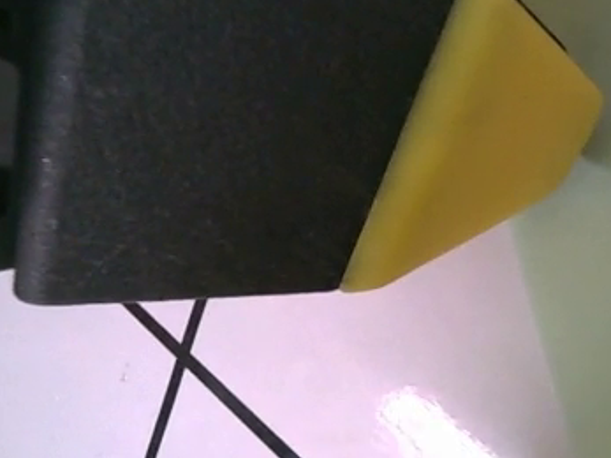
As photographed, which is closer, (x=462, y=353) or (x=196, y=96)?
(x=196, y=96)

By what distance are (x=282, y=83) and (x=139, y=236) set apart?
21 millimetres

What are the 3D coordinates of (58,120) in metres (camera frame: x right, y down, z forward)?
(-0.021, -0.009, 0.064)

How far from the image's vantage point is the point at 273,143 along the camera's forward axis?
6.7cm

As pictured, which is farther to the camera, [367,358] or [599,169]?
[367,358]

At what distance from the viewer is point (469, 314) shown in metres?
0.116

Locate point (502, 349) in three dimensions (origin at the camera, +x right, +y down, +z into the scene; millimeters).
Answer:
(33, 20, 111)

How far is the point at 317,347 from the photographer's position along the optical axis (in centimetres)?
14.0

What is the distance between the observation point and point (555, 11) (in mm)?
107

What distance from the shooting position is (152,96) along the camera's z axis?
6.3cm

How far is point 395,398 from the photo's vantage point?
0.413 ft

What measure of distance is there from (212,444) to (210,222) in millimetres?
105

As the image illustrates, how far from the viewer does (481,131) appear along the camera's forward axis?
71mm

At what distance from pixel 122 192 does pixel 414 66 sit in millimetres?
29

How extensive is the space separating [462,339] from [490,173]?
0.152 ft

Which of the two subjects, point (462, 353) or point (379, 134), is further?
point (462, 353)

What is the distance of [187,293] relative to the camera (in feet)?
0.244

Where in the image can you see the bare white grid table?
(301, 430)
